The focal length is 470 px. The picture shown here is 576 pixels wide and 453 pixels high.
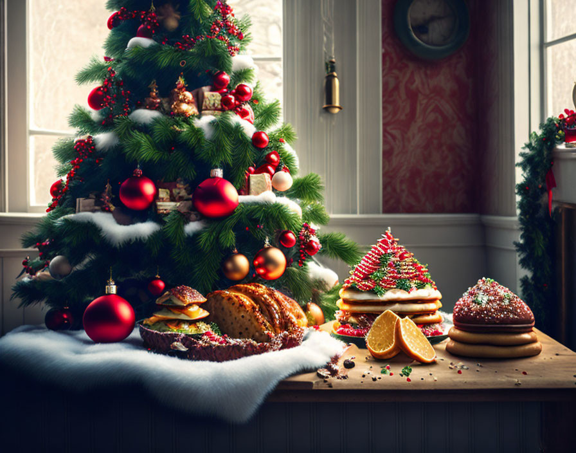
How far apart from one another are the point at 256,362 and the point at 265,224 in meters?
0.73

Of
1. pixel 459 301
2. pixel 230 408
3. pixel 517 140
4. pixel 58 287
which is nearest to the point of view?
pixel 230 408

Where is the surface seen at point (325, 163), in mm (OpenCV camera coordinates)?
(232, -390, 2889)

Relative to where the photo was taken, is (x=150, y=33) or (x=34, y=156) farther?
(x=34, y=156)

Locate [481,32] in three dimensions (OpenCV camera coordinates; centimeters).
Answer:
(118, -119, 288)

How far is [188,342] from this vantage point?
1.45m

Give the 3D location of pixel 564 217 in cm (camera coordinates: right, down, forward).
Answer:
(121, -4, 206)

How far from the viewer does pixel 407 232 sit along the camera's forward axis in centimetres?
290

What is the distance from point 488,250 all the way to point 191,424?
2200mm

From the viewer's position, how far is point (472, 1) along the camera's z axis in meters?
2.90

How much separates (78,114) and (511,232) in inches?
90.1

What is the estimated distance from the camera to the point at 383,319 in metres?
1.53

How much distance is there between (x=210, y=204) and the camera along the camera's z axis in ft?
6.03

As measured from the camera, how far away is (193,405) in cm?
124

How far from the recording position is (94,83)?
293 centimetres

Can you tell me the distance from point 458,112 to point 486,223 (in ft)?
2.34

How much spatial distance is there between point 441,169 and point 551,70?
0.78m

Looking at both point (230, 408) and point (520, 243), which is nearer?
point (230, 408)

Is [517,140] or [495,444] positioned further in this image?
[517,140]

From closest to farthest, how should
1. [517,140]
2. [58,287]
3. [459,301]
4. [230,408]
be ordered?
[230,408] < [459,301] < [58,287] < [517,140]

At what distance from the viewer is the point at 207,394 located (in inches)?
49.0

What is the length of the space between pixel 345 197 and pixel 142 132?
137 cm

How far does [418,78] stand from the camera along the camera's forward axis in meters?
2.90
